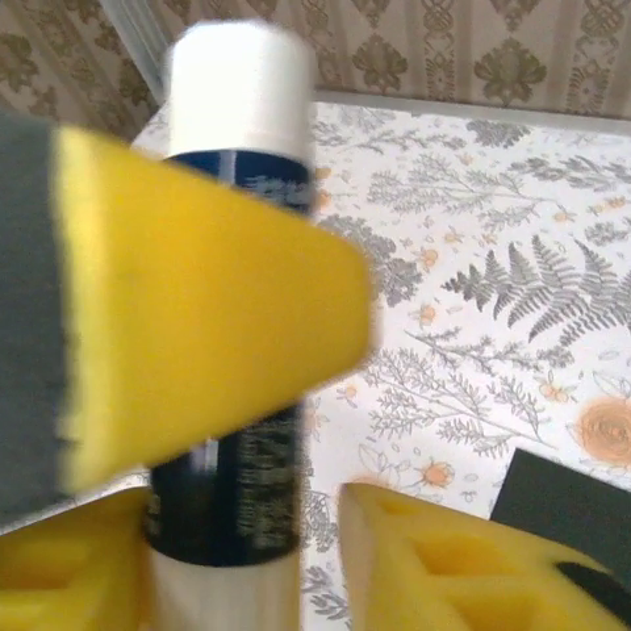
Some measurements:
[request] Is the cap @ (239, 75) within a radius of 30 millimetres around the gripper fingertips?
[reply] No
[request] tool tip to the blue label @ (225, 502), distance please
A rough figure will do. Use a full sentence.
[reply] The gap from the gripper tips to the blue label @ (225, 502) is around 3 centimetres.
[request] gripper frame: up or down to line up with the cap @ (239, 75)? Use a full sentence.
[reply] For pointing at the cap @ (239, 75), the required vertical shift in the gripper's frame is up.
